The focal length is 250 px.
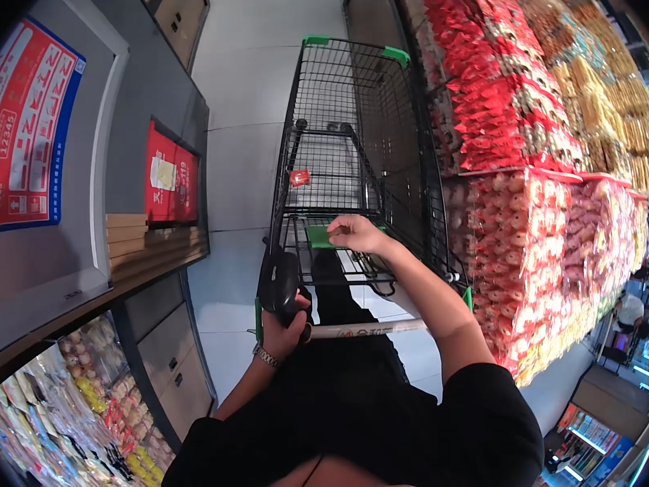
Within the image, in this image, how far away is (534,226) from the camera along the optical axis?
14.53 inches

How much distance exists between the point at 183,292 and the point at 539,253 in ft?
4.811

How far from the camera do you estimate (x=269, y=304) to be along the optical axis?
1.199ft

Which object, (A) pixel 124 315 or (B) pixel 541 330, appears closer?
(B) pixel 541 330

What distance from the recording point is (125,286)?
1.531ft

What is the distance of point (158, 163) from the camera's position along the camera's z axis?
694 mm

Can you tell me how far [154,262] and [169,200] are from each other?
308 mm

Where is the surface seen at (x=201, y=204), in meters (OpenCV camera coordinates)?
(-0.632, -0.204, 1.171)

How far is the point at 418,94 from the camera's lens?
2.202 ft

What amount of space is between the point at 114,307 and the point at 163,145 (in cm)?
60.1

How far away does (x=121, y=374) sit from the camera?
1.768 feet

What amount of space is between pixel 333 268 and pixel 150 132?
91.5 cm

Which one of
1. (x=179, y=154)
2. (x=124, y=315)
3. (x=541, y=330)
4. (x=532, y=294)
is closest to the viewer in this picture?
(x=532, y=294)

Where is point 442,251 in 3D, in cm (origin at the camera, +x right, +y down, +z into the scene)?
(34.8, 2.3, 68.0)

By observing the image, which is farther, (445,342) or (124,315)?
(124,315)

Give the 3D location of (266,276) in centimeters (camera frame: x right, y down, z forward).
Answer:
(-9.3, 5.3, 39.1)

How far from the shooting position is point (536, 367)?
16.94 inches

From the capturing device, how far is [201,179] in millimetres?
1134

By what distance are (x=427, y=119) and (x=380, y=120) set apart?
0.255 meters

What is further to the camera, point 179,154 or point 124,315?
point 179,154

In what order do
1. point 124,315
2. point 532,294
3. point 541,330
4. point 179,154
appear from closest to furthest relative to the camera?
point 532,294 → point 541,330 → point 124,315 → point 179,154

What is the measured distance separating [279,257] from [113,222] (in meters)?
0.432

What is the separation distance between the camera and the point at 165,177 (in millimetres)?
749
